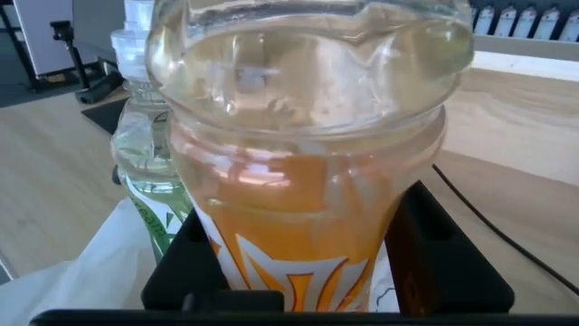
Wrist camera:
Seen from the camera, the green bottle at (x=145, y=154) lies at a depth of 0.132 metres.
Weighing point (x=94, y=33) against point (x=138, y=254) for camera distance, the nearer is point (x=138, y=254).
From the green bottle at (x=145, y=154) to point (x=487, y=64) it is 0.333 metres.
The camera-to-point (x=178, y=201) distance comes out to 0.145 metres.
